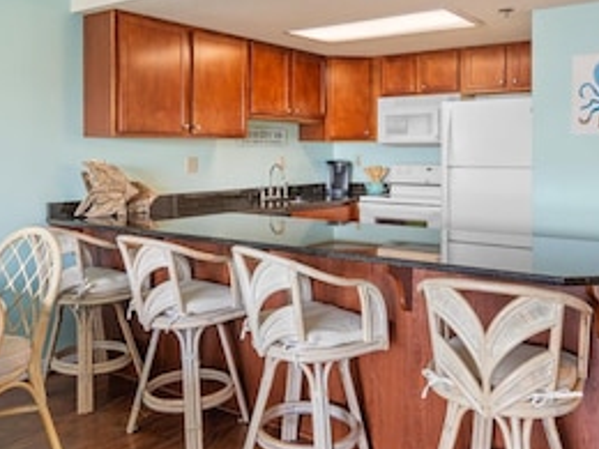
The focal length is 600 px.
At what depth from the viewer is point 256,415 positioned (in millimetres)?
2466

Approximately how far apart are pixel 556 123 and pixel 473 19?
0.82 metres

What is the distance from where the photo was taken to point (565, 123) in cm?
343

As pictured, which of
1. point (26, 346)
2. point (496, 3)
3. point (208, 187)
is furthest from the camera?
point (208, 187)

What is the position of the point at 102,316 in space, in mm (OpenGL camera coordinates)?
(-1157, -507, -3614)

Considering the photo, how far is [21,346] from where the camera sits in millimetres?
2379

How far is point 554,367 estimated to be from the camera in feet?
5.75

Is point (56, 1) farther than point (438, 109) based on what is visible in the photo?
No

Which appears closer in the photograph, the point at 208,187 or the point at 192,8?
the point at 192,8

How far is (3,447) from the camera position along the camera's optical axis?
8.96ft

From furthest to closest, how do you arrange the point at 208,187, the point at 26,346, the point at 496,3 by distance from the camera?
the point at 208,187, the point at 496,3, the point at 26,346

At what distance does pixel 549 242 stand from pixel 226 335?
5.01 ft

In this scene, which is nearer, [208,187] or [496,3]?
[496,3]

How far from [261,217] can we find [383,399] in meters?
1.30

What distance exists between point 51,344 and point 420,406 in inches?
75.2

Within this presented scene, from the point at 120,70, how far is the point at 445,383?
2567 millimetres

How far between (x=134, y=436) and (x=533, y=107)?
2.79 metres

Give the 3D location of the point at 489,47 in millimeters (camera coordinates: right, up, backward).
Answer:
(1500, 1424, -4592)

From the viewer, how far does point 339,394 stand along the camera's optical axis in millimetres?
2751

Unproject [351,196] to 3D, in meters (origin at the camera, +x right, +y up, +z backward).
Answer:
(0.48, 0.30, -5.64)

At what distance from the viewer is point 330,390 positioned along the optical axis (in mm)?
2780

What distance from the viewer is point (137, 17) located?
352 cm

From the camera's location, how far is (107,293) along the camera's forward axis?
3.00 metres
